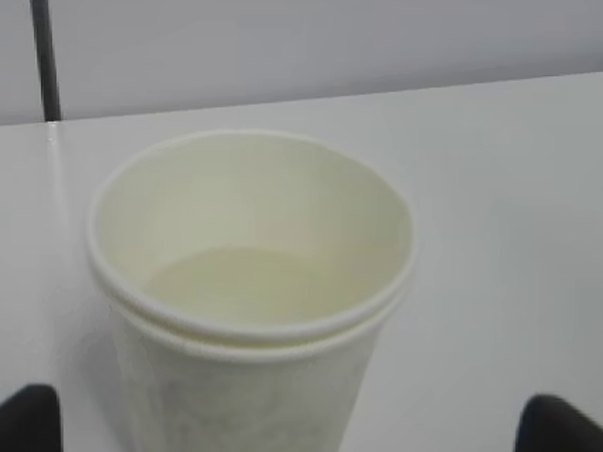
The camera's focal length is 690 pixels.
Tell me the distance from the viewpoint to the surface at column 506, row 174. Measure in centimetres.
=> 34.5 cm
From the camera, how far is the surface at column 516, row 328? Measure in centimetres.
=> 24.8 cm
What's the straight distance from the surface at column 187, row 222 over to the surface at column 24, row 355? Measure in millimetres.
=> 80 mm
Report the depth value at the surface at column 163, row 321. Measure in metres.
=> 0.117 m
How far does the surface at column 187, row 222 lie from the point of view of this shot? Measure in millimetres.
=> 174 mm
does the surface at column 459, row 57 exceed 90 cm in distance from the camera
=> No
